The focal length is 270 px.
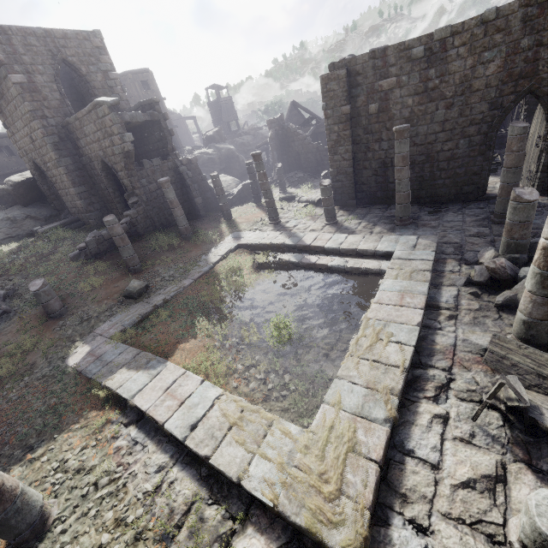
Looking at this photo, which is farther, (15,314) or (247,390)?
(15,314)

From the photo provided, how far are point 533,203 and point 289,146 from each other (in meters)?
22.4

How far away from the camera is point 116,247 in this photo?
47.0ft

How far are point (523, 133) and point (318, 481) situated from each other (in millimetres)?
11510

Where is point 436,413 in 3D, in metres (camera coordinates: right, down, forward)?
(2.94, 2.54, 4.96)

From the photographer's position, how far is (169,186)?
1388 cm

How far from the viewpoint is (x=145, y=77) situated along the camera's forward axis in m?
30.0

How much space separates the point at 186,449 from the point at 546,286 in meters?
7.17

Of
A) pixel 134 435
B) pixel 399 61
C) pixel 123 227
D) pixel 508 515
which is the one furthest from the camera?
pixel 123 227

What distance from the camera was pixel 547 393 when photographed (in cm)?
468

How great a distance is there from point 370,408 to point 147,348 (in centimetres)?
657

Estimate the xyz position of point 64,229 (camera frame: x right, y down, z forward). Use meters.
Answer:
(-12.80, -2.75, 16.75)

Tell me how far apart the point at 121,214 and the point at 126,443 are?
1538 cm

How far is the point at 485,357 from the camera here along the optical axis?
5512 mm

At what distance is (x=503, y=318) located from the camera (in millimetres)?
6398

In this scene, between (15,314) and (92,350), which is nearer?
(92,350)

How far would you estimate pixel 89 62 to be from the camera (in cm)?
1681

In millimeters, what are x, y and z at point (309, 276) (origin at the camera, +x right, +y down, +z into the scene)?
(1382, 83, 10656)

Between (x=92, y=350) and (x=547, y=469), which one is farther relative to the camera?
(x=92, y=350)

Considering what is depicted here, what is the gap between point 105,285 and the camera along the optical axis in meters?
11.9

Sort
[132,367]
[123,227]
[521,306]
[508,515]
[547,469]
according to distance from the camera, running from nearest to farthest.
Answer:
[508,515], [547,469], [521,306], [132,367], [123,227]

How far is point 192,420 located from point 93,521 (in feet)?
6.76

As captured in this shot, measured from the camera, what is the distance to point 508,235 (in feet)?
24.5
